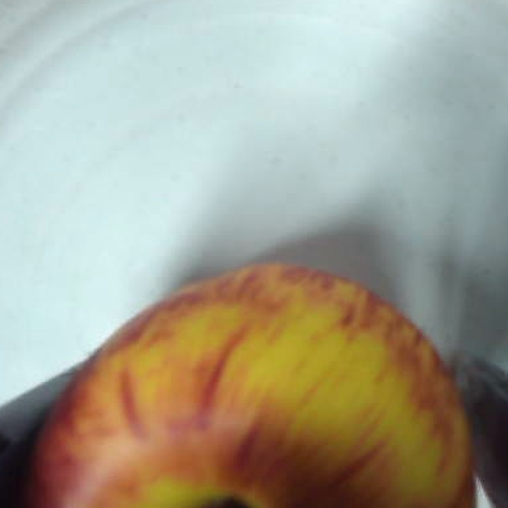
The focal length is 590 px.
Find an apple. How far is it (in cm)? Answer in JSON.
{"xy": [271, 394], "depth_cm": 7.6}
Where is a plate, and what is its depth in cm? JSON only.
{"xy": [452, 125], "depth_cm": 12.6}
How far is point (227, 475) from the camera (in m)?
0.075
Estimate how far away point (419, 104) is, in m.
0.126
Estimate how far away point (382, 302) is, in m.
0.093
